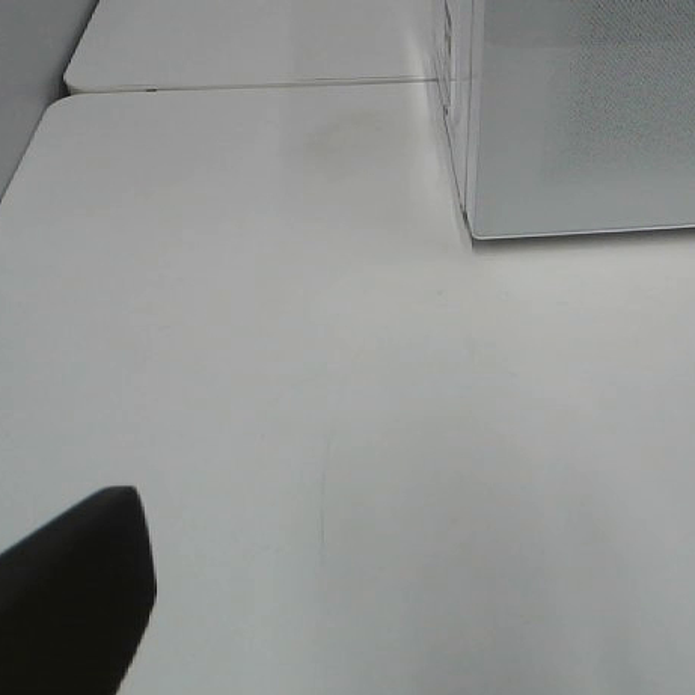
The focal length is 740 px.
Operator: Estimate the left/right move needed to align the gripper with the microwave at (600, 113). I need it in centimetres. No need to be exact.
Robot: 10cm to the right, more or less.
